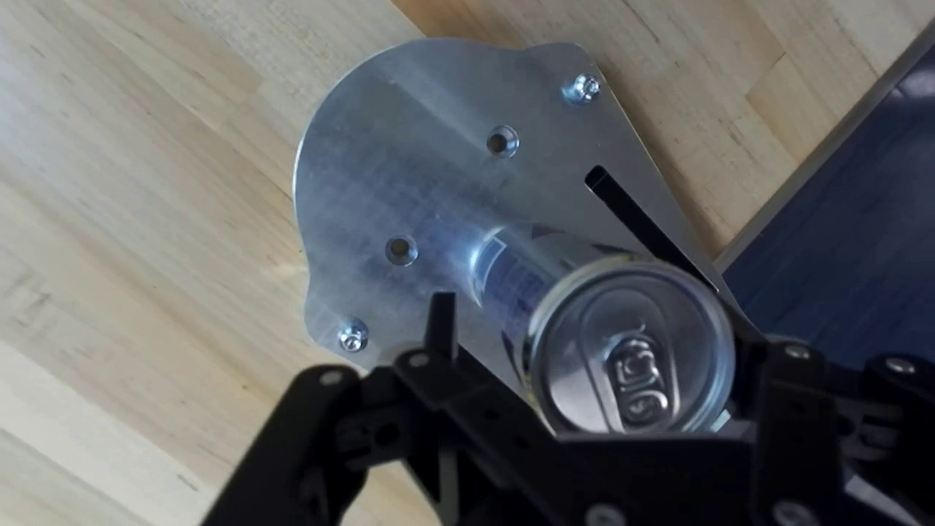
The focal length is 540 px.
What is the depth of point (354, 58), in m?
0.257
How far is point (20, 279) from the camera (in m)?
0.245
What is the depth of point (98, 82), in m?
0.239
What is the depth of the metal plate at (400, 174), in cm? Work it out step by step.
True size ≈ 17.6 cm
Opposite edges: (309, 283), (637, 136)
Apparent size = sqrt((637 - 309)^2 + (283 - 136)^2) = 359 px
Distance from the camera = focal length * true size / apparent size = 540 * 17.6 / 359 = 26.5 cm
